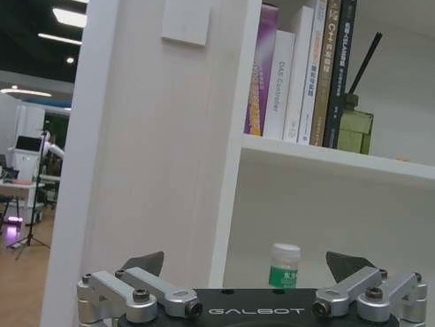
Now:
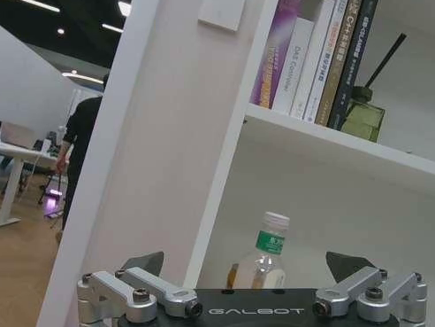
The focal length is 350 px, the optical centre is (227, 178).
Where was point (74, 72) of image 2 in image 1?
[15, 87]
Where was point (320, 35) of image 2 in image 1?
[303, 47]
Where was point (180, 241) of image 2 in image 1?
[177, 278]
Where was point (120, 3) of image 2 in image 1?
[56, 9]
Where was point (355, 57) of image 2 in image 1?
[342, 66]
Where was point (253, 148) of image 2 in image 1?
[240, 168]
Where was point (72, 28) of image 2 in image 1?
[6, 41]
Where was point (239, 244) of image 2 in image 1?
[239, 270]
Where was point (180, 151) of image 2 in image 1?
[163, 182]
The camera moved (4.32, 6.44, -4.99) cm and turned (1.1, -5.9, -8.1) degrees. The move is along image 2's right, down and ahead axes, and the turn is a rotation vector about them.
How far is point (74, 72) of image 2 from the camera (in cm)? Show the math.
Same point in image 1: (15, 87)
Lens distortion: small
Without the rotation = (15, 87) rotated by (-1.1, 5.9, 8.1) degrees = (76, 74)
Shift in x = 76 − 74 = 2 px, too small to triangulate
Estimated depth ≈ 573.0 cm
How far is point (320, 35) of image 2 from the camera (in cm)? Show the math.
Same point in image 1: (303, 47)
Lens distortion: small
Without the rotation = (303, 47) rotated by (-1.1, 5.9, 8.1) degrees = (359, 66)
Shift in x = 359 − 320 = 39 px
Pixels from centre = 359 − 227 = 132 px
Depth = (focal length × move right − pixels from centre × move ahead) / shift = (350 × 4.32 − 132 × (-4.99)) / 39 = (1512 − (-658.68)) / 39 = 2170.68 / 39 = 55.7 cm
